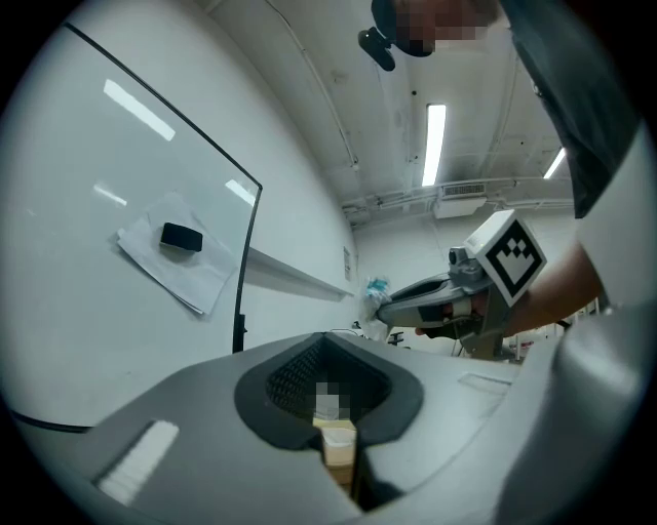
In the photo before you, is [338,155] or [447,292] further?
[338,155]

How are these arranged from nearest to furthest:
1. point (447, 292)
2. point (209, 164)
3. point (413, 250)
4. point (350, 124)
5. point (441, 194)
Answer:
point (447, 292), point (209, 164), point (350, 124), point (441, 194), point (413, 250)

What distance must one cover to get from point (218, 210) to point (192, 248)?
0.584ft

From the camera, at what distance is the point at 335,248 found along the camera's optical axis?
2.207m

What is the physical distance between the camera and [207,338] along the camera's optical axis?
0.361 meters

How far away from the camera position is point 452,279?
16.0 centimetres

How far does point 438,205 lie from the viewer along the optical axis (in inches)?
101.75

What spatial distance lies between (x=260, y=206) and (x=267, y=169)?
1.128 ft

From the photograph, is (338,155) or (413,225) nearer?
(338,155)

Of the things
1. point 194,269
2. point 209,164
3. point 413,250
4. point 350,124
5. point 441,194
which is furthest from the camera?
point 413,250

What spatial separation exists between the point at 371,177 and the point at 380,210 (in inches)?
37.95

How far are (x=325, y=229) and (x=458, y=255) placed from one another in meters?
1.849

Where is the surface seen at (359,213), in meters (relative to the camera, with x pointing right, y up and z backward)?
(0.694, 1.030, -3.245)

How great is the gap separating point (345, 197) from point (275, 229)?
2125 mm

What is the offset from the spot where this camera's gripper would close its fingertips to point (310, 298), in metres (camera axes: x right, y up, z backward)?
(-0.197, -0.361, -1.541)

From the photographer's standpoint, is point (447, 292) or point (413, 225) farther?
point (413, 225)

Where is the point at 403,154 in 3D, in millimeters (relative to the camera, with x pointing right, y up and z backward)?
(1207, 1700, -2025)

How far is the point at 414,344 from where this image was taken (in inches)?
100.22

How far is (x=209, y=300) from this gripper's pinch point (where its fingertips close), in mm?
458

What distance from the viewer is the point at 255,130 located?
2.863 feet

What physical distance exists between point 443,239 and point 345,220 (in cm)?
217.1

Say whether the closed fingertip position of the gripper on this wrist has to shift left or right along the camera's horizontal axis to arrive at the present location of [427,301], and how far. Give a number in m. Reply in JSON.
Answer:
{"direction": "right", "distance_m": 0.097}

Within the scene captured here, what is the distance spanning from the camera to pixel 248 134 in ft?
2.674

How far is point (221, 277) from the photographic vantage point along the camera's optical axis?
0.440 meters

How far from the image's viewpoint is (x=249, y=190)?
0.602 metres

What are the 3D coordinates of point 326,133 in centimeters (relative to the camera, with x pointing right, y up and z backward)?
(-1.2, 162.1, -164.0)

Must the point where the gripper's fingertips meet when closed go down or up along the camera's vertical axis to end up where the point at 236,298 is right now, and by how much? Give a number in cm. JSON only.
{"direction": "down", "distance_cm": 8.0}
